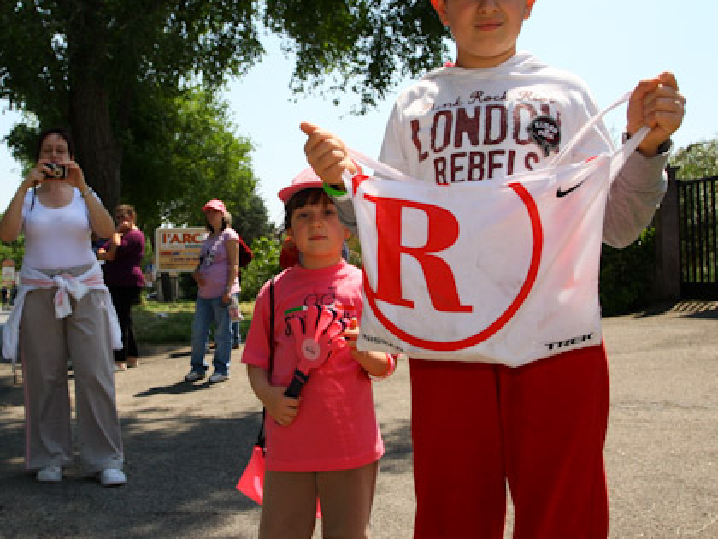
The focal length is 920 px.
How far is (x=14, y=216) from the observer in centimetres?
509

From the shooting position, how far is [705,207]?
15.1 metres

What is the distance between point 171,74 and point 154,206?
23.0 m

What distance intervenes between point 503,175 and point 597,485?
718 millimetres

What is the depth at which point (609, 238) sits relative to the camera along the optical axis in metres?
2.37

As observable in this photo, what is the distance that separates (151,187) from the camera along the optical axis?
114ft

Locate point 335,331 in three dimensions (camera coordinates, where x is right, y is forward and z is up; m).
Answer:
(-0.07, 2.86, -0.19)

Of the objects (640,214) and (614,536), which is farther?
(614,536)

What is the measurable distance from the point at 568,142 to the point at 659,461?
137 inches

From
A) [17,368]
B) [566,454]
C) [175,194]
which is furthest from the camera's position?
[175,194]

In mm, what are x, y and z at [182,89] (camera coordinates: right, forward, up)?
(-3496, 17765, 3554)

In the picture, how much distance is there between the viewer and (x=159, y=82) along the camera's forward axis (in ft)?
48.3

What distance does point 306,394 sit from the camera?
111 inches

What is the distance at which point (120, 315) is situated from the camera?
10.4 metres

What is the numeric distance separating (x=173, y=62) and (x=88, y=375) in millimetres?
9863

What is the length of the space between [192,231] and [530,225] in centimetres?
2496

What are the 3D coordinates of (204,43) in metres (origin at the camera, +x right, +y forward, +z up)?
(-2.91, 16.93, 4.25)

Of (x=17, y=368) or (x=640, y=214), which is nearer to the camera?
(x=640, y=214)

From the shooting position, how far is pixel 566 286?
83.1 inches

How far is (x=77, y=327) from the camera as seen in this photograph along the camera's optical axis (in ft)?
17.2

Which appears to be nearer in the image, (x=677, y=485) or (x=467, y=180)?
(x=467, y=180)

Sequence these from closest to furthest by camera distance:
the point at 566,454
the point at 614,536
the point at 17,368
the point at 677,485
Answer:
the point at 566,454, the point at 614,536, the point at 677,485, the point at 17,368

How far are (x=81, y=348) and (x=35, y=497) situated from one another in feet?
2.95
